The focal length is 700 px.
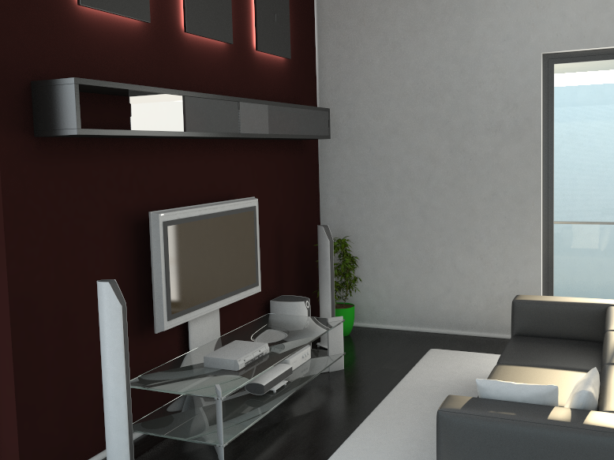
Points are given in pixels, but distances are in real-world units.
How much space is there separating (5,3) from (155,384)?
2378 mm

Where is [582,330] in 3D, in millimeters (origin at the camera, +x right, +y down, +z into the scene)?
(2064, 752, 5314)

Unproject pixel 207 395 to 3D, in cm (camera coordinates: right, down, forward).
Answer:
(-59, 99, 418)

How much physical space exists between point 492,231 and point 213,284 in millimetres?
2999

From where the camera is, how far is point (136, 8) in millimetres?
4494

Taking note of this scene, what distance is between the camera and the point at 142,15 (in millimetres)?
4559

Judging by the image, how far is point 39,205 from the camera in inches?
151

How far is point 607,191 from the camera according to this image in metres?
6.45

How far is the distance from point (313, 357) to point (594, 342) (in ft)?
7.17

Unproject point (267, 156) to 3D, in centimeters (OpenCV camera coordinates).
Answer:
(-36, -67, 637)

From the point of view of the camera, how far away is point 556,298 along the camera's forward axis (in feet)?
17.9

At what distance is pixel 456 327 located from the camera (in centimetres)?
705

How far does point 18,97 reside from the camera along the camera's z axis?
3.69 m

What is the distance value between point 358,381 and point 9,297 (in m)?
2.96

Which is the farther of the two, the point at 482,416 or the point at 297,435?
the point at 297,435

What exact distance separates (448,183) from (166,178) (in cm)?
312

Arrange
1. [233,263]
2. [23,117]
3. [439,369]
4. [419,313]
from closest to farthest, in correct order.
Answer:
[23,117] < [233,263] < [439,369] < [419,313]

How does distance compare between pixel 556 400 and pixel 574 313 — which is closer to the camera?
pixel 556 400

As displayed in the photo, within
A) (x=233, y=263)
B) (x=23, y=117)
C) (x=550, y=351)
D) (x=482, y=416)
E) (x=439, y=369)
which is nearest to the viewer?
(x=482, y=416)

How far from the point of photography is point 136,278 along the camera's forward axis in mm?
4654

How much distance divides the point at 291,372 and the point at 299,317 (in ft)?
2.69

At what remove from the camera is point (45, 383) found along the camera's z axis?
12.9 ft

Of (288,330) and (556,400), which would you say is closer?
(556,400)
